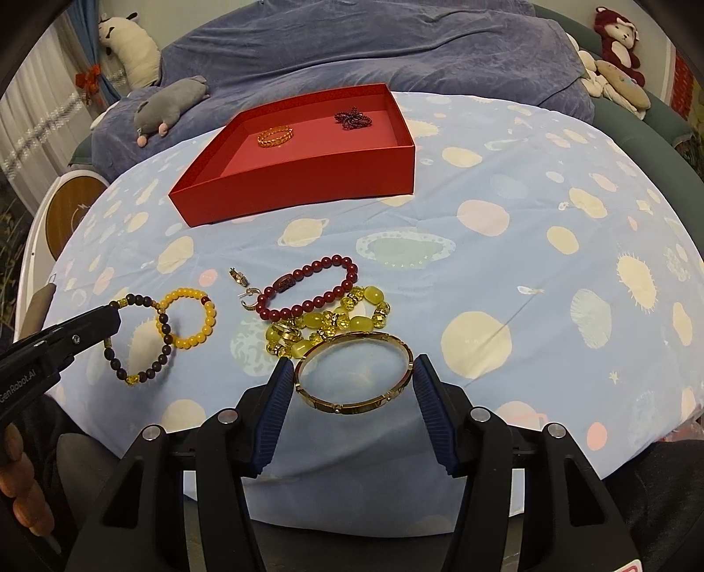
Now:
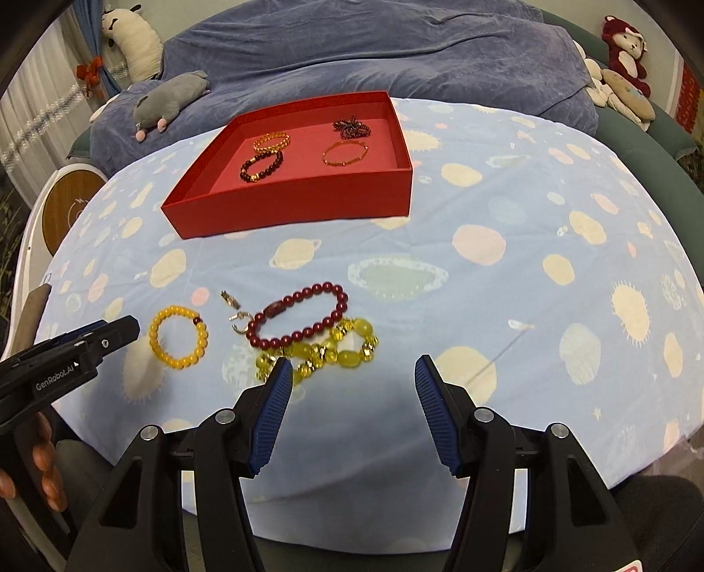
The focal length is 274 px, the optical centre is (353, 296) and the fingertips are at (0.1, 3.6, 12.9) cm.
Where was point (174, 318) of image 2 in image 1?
[182, 300]
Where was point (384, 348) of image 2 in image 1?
[396, 314]
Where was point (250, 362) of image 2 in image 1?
[259, 336]
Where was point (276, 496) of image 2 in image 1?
[286, 474]
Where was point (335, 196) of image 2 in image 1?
[341, 174]
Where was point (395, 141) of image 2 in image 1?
[396, 127]
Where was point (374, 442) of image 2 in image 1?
[389, 411]
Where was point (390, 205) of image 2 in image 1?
[394, 182]
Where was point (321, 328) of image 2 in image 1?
[332, 298]
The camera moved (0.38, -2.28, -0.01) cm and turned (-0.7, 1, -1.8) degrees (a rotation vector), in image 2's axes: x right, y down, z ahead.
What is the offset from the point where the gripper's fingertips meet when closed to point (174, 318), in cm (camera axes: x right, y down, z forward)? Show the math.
Match in image 1: (182, 300)
Lens distortion: too large to triangulate
Estimated depth ≈ 20.3 cm
Right of the camera ≈ -15.7 cm
Down from the camera ≈ 2.0 cm
Offset = (right, down, depth) - fingertips = (-15.7, 2.0, 20.3) - (0.1, 3.6, 12.9) = (-15.8, -1.6, 7.4) cm
Between the fingers? no
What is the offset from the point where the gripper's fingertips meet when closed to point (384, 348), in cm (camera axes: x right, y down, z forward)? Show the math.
Match in image 1: (396, 314)
Lens distortion: small
With the camera's turn undone = (396, 314) rotated by (0.7, -1, 1.8) degrees = (391, 312)
Disparity in y = 312 - 348 = -36 px
Pixels from centre = 312 - 296 = 16 px
Depth = (focal length * move down - pixels from centre * move ahead) / disparity = (274 * (-2.28) - 16 * (-0.01)) / (-36) = (-624.72 - (-0.16)) / (-36) = -624.56 / (-36) = 17.3 cm
Right of the camera = (x - centre x) * depth / focal length = (384 - 353) * 17.3 / 274 = 2.0 cm
Down from the camera = (y - centre y) * depth / focal length = (348 - 296) * 17.3 / 274 = 3.3 cm
Offset = (right, down, depth) - fingertips = (2.0, 3.3, 17.3) - (0.1, 3.6, 12.9) = (1.9, -0.3, 4.4) cm
Between the fingers? no
